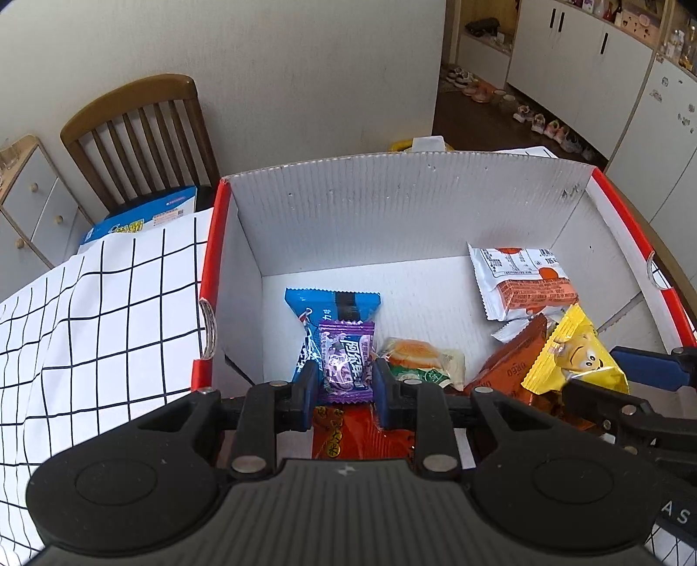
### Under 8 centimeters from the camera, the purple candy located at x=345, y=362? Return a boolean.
false

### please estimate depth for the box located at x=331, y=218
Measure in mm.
About 216 millimeters from the camera.

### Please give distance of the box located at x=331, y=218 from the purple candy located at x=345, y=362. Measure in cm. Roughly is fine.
The distance is about 10 centimeters.

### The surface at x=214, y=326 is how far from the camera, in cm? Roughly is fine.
14 centimeters or so.

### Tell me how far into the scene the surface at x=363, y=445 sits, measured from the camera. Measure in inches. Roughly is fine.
Estimated at 6 inches.

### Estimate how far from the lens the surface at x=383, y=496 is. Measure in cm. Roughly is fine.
It's 5 centimeters away.

